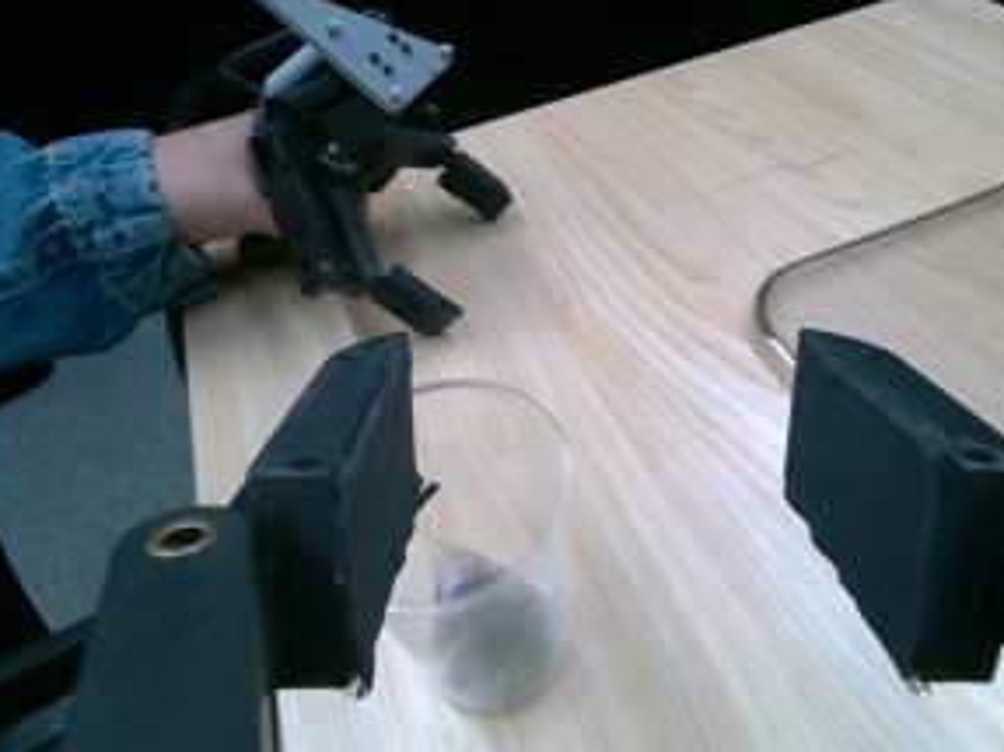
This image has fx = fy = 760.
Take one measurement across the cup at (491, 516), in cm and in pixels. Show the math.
Real span ≈ 9.9 cm
Edges: (467, 707), (507, 391)
Apparent span = √((507 - 467)² + (707 - 391)²) = 319 px
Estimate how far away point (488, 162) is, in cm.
48.2
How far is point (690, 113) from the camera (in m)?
0.49
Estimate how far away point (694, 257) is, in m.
0.39
